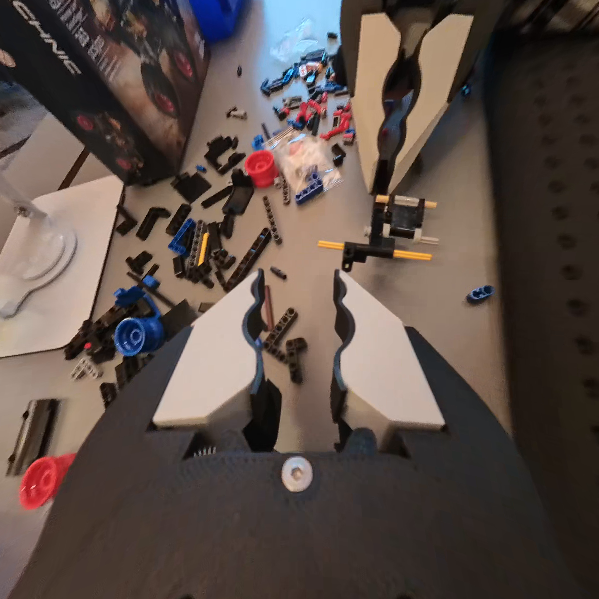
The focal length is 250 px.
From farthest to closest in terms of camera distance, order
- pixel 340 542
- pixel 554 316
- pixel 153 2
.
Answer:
1. pixel 153 2
2. pixel 554 316
3. pixel 340 542

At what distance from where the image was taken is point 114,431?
0.060 meters

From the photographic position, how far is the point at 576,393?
129 millimetres

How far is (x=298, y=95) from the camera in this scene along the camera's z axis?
306mm

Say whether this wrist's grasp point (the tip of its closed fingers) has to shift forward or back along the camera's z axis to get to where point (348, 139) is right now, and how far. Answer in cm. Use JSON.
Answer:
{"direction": "forward", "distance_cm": 10.1}

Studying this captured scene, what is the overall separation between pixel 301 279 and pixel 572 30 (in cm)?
31.2

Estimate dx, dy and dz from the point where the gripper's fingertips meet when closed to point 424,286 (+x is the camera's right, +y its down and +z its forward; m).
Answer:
(0.093, 0.006, 0.035)

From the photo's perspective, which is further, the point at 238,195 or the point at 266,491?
the point at 238,195

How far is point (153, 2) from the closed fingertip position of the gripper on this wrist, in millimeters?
367

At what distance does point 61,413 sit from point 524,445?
0.336 m

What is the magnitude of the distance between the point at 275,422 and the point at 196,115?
393mm

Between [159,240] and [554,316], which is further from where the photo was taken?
[159,240]

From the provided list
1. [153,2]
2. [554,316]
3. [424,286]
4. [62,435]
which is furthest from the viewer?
[153,2]

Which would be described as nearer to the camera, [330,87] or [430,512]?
[430,512]

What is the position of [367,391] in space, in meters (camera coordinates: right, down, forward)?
(0.019, 0.025, 0.069)

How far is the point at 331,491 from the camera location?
0.153ft

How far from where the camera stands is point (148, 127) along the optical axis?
10.09 inches

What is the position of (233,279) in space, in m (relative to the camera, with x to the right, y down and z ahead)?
(-0.058, -0.018, 0.221)

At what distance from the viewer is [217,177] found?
0.933 feet

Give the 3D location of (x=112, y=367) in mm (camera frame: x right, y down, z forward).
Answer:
(-165, 60, 222)

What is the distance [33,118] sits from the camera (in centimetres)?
223.9

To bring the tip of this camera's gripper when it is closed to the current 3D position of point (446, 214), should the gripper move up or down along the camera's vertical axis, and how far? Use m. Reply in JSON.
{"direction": "up", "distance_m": 0.053}

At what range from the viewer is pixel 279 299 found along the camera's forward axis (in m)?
0.210

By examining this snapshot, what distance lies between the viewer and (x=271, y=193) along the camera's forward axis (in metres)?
0.257

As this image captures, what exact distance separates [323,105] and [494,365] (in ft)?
1.016

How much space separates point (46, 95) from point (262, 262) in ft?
0.774

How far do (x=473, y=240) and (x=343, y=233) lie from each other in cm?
9.8
